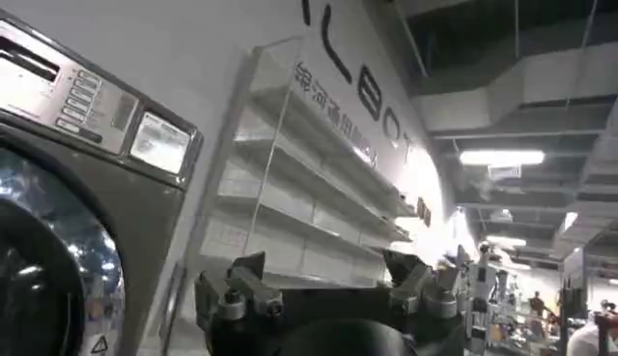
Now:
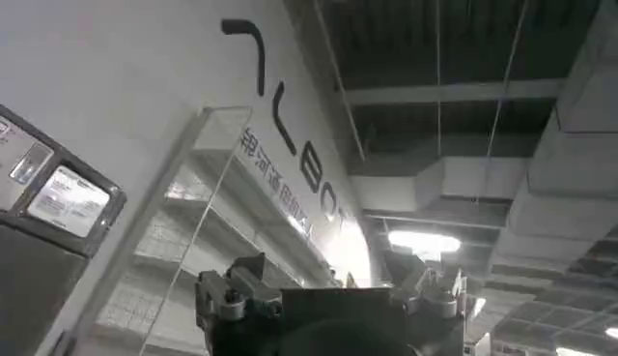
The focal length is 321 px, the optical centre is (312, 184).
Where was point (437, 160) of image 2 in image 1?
[515, 62]
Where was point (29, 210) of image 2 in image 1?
[132, 152]
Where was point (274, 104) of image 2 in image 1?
[323, 32]
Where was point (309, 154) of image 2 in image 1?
[366, 79]
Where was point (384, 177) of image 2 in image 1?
[451, 93]
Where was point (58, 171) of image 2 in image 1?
[145, 117]
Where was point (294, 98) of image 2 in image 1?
[342, 19]
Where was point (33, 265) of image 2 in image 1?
[145, 198]
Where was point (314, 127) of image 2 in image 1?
[368, 49]
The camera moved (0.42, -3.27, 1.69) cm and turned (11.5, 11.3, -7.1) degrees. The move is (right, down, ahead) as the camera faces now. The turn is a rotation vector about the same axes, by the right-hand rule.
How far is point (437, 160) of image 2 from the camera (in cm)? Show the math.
In image 1: (515, 62)
Lens distortion: small
Without the rotation = (515, 62) rotated by (-11.5, -11.3, 7.1) degrees = (436, 158)
Shift in y = 158 - 160 = -2 px, too small to triangulate
Depth by eye: about 480.5 cm
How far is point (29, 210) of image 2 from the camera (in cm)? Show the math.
In image 1: (132, 152)
Lens distortion: small
Without the rotation = (132, 152) rotated by (-11.5, -11.3, 7.1) degrees = (41, 187)
Shift in y = 187 - 210 = -23 px
Pixels from centre = 187 - 184 = 3 px
Depth = (focal length * move down - pixels from centre * move ahead) / shift = (321 * (-3.27) - 3 * 1.69) / (-23) = (-1049.67 - 5.07) / (-23) = -1054.74 / (-23) = 45.9 cm
